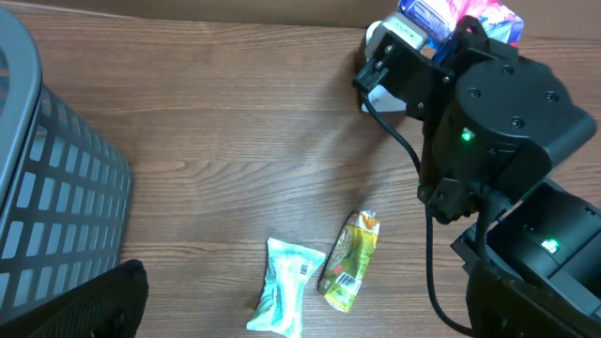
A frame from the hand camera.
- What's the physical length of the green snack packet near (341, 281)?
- 13.5 cm
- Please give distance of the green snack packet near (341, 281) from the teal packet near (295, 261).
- 7.0 cm
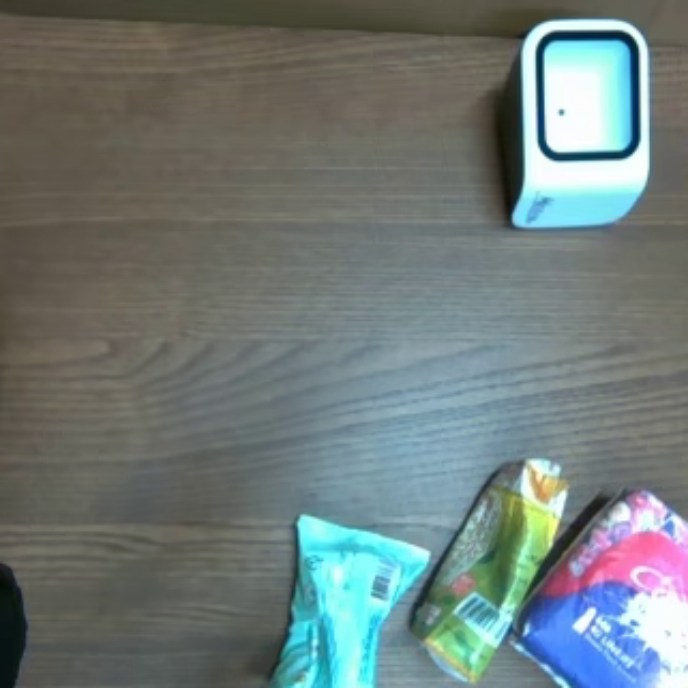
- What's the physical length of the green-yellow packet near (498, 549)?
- 13.6 cm
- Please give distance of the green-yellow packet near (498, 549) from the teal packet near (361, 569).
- 8.5 cm
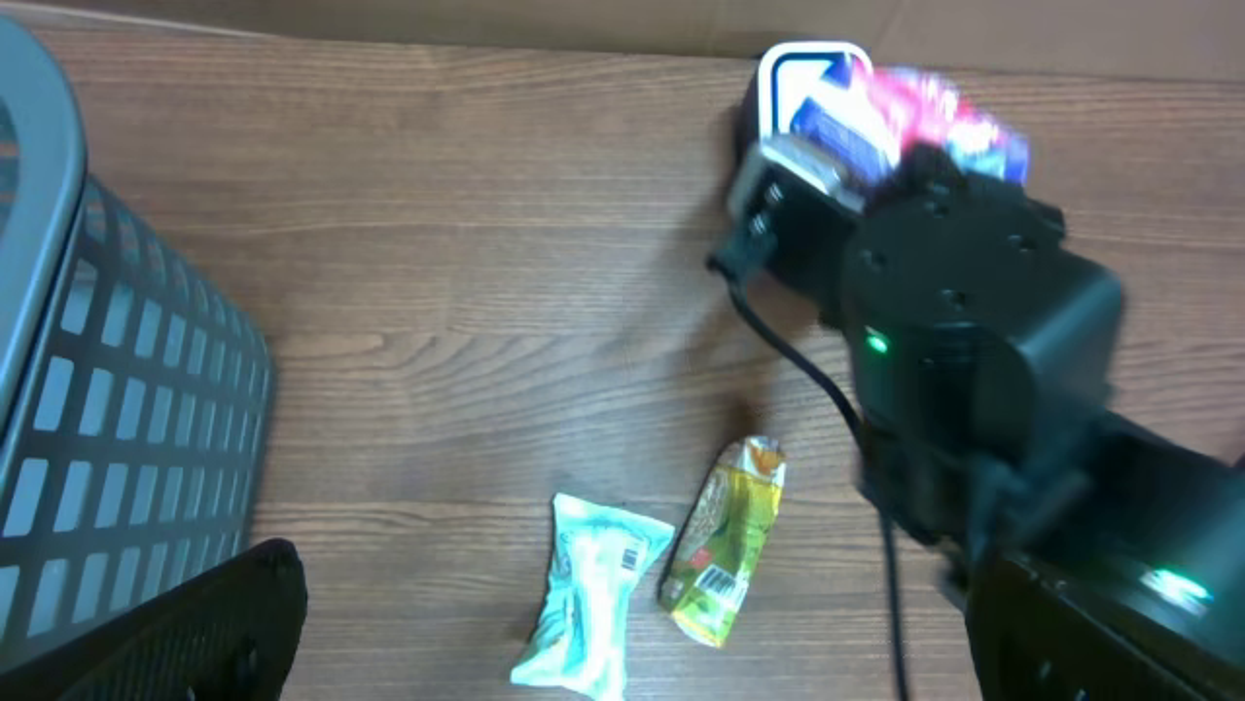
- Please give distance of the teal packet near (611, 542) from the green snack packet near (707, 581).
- 6.9 cm
